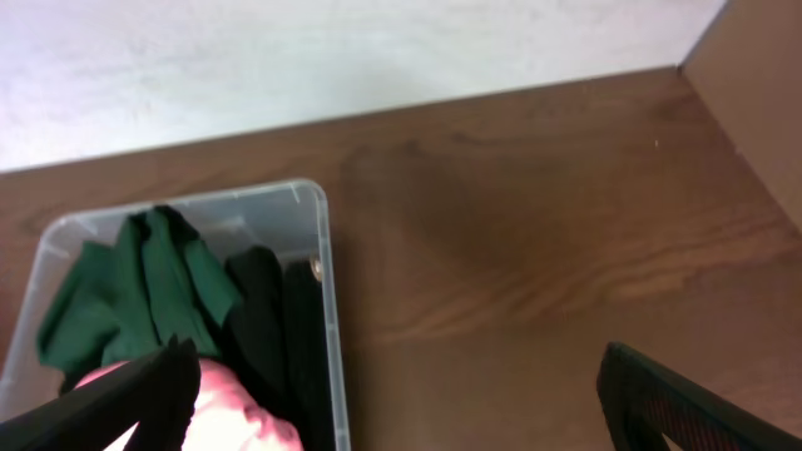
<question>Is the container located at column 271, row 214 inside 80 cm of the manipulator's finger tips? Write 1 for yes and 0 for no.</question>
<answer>1</answer>
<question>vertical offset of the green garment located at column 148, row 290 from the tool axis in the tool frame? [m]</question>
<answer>You'd move 0.115 m down.</answer>
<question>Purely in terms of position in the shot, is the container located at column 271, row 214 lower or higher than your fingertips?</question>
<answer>In the shot, the container located at column 271, row 214 appears higher than the fingertips.</answer>
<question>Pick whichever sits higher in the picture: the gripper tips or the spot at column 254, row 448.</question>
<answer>The gripper tips are higher in the picture.</answer>
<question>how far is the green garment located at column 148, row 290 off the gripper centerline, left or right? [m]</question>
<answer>It comes to 0.204 m to the left.</answer>
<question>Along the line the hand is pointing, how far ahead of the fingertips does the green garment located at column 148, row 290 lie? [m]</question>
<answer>0.204 m in the pointing direction.</answer>
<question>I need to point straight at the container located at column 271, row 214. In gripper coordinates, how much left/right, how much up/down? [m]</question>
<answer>Shift 0.139 m to the left and 0.103 m down.</answer>
